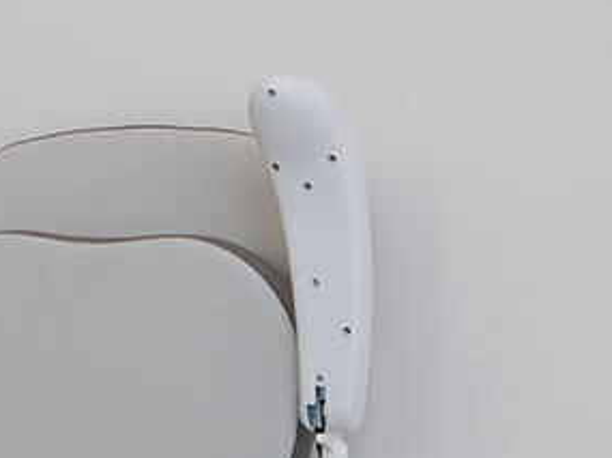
I need the length of the white plastic housing at (323, 239). approximately 1.1 feet
Before I pick it up, is the white plastic housing at (323, 239) wider than 0.5 feet? Return a boolean. false
